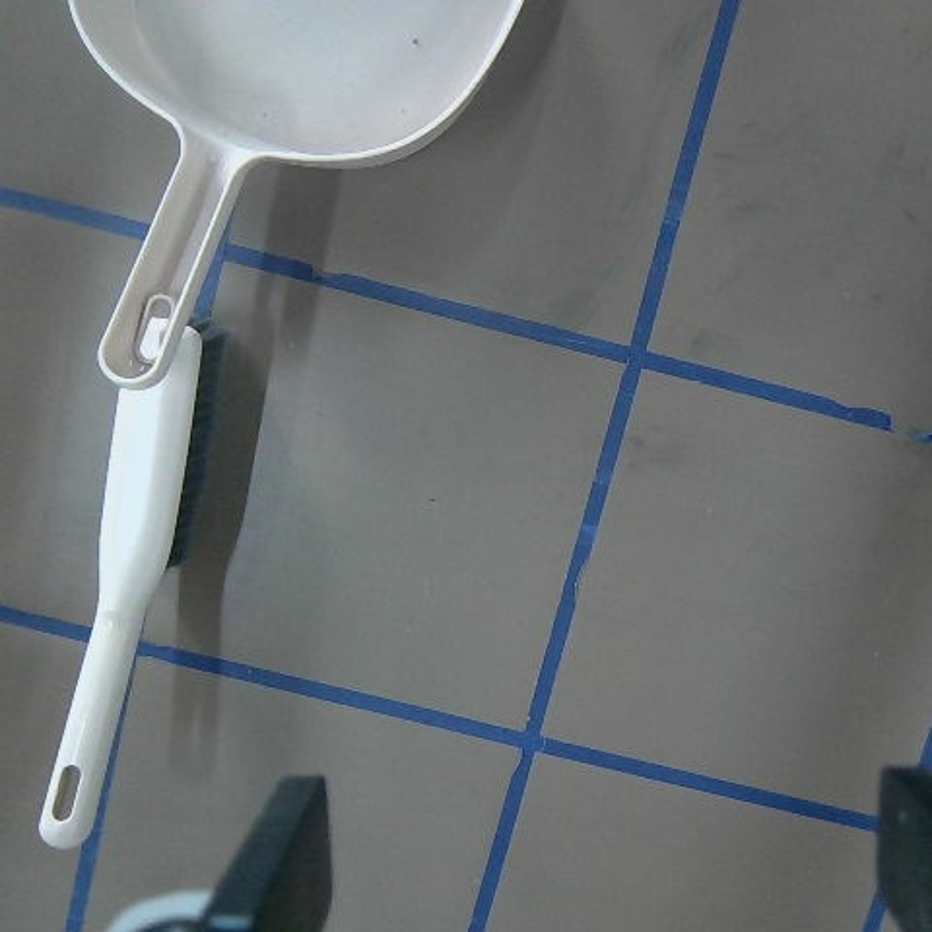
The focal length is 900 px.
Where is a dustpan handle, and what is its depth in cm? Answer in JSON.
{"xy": [181, 243], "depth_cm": 43.5}
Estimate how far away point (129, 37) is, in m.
0.483
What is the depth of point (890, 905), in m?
0.142
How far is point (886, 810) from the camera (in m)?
0.142
